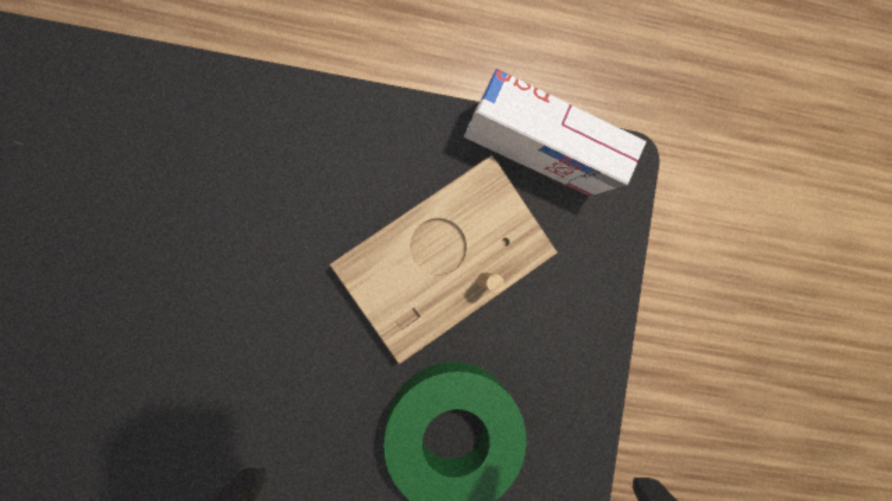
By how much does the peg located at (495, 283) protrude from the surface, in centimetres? 2.5
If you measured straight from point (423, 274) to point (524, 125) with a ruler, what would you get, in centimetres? 8.2
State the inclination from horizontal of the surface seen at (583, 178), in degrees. 90
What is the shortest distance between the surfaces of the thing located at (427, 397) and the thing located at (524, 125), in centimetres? 10.5
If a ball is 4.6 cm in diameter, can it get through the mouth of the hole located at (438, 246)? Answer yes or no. no
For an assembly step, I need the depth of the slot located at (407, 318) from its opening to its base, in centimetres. 0.4
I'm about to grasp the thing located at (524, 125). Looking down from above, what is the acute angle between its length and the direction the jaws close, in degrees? 23
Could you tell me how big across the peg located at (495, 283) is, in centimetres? 0.7
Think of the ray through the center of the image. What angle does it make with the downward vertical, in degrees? 5
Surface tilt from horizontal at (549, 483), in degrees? 0
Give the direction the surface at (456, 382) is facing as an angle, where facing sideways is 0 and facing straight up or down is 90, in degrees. 90
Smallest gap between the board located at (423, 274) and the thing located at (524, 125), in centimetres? 0.6
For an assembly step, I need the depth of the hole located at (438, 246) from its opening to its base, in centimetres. 0.4
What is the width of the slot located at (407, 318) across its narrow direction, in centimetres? 0.6
